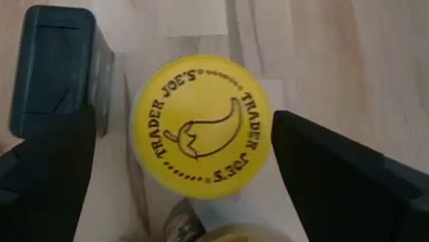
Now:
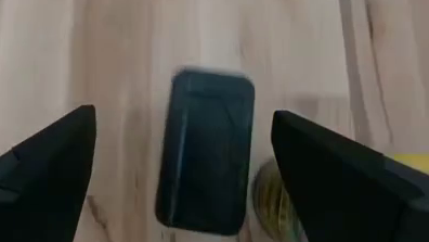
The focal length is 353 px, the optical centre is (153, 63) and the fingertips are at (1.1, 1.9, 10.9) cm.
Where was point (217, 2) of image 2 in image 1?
out of view
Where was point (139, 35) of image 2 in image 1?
out of view
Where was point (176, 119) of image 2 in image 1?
[26, 48]
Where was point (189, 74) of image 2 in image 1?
[36, 7]
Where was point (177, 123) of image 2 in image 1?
[26, 51]
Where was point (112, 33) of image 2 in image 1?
out of view
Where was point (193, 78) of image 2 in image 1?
[39, 11]
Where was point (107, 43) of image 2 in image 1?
out of view
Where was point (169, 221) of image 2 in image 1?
[20, 132]
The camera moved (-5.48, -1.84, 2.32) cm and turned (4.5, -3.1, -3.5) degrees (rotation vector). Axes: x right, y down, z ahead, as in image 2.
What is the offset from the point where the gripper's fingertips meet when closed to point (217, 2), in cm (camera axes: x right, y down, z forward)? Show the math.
In image 1: out of view, so can't triangulate
Estimated depth ≈ 22.9 cm
Right of the camera = (x - centre x) * depth / focal length = (217 - 153) * 22.9 / 353 = 4.2 cm
Down from the camera = (y - centre y) * depth / focal length = (2 - 63) * 22.9 / 353 = -4.0 cm
Offset = (right, down, depth) - fingertips = (4.2, -4.0, 22.9) - (1.1, 1.9, 10.9) = (3.1, -5.9, 12.0) cm
Between the fingers? no
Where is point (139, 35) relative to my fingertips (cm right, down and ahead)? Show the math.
In image 1: out of view, so can't triangulate
Estimated depth ≈ 22.5 cm
Right of the camera = (x - centre x) * depth / focal length = (139 - 153) * 22.5 / 353 = -0.9 cm
Down from the camera = (y - centre y) * depth / focal length = (35 - 63) * 22.5 / 353 = -1.8 cm
Offset = (right, down, depth) - fingertips = (-0.9, -1.8, 22.5) - (1.1, 1.9, 10.9) = (-2.0, -3.7, 11.6) cm
Between the fingers? no
